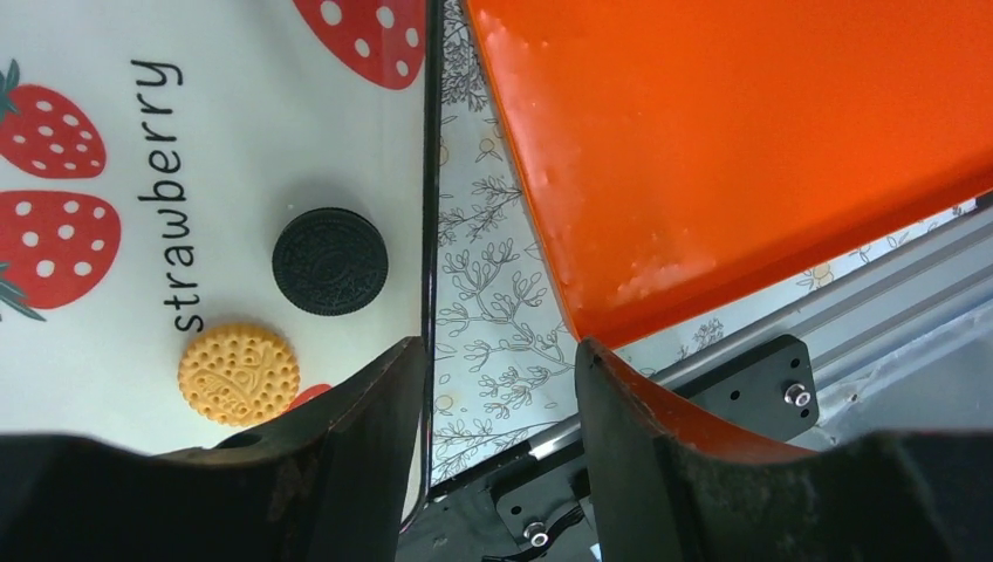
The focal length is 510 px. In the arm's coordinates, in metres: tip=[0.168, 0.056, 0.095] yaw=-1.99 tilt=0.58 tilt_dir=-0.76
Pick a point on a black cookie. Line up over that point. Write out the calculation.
Black cookie: pixel (329, 254)
Where the gripper would land: (457, 261)
Gap right in the picture ≈ -0.055 m
Gap up in the picture ≈ 0.011 m
Picture right, in the arm's axes = (cos(yaw), sin(yaw)) = (cos(-1.99), sin(-1.99)) = (-0.407, -0.913)
Picture up, in the arm's axes = (-sin(yaw), cos(yaw)) = (0.913, -0.407)
Move = gap right · picture right + gap up · picture up = -0.055 · (-0.407, -0.913) + 0.011 · (0.913, -0.407) = (0.032, 0.046) m
Target = tip + move = (0.168, 0.056) + (0.032, 0.046) = (0.200, 0.102) m
Length of the move = √(0.032² + 0.046²) = 0.056 m
Already lined up (within 0.02 m)? 0.056 ≥ 0.02, so no
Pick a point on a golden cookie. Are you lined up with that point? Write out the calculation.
Golden cookie: pixel (239, 369)
Where the gripper would land: (457, 261)
Gap right in the picture ≈ -0.097 m
Gap up in the picture ≈ -0.037 m
Picture right, in the arm's axes = (cos(yaw), sin(yaw)) = (cos(-1.99), sin(-1.99)) = (-0.407, -0.913)
Picture up, in the arm's axes = (-sin(yaw), cos(yaw)) = (0.913, -0.407)
Move = gap right · picture right + gap up · picture up = -0.097 · (-0.407, -0.913) + (-0.037) · (0.913, -0.407) = (0.006, 0.104) m
Target = tip + move = (0.168, 0.056) + (0.006, 0.104) = (0.174, 0.160) m
Length of the move = √(0.006² + 0.104²) = 0.104 m
Lined up (within 0.02 m)? 0.104 ≥ 0.02, so no
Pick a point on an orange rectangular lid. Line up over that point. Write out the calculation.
Orange rectangular lid: pixel (742, 131)
Where the gripper would land: (457, 261)
Gap right in the picture ≈ 0.140 m
Gap up in the picture ≈ 0.057 m
Picture right, in the arm's axes = (cos(yaw), sin(yaw)) = (cos(-1.99), sin(-1.99)) = (-0.407, -0.913)
Picture up, in the arm's axes = (-sin(yaw), cos(yaw)) = (0.913, -0.407)
Move = gap right · picture right + gap up · picture up = 0.140 · (-0.407, -0.913) + 0.057 · (0.913, -0.407) = (-0.005, -0.151) m
Target = tip + move = (0.168, 0.056) + (-0.005, -0.151) = (0.163, -0.095) m
Length of the move = √((-0.005)² + (-0.151)²) = 0.151 m
Already lined up (within 0.02 m)? 0.151 ≥ 0.02, so no
